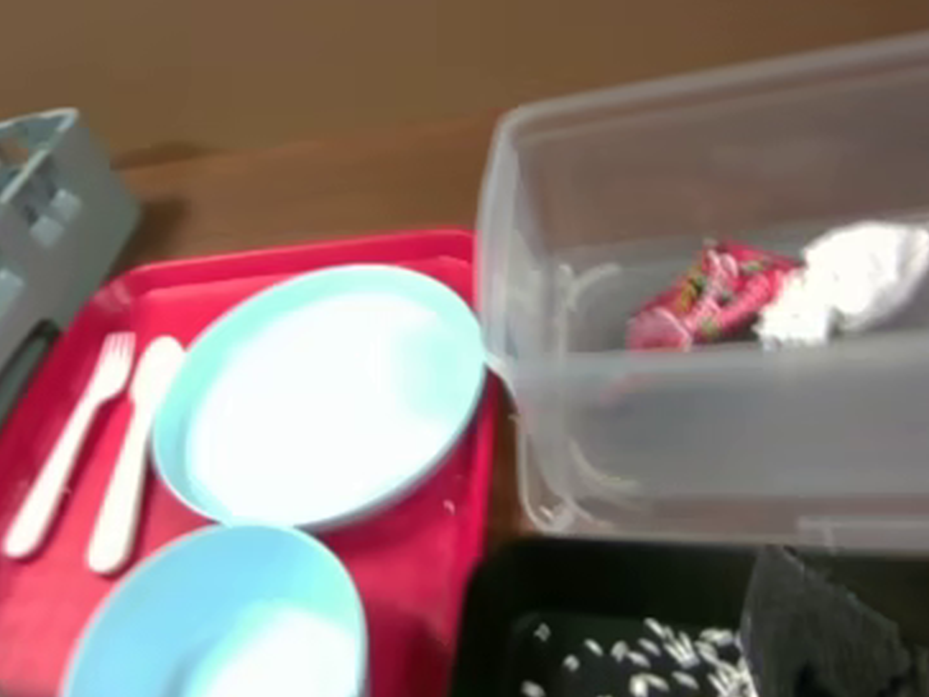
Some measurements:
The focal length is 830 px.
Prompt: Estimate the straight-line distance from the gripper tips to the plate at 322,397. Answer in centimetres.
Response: around 35.6 cm

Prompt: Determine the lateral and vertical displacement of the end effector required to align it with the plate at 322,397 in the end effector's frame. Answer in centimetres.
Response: 1.5 cm left, then 17.4 cm down

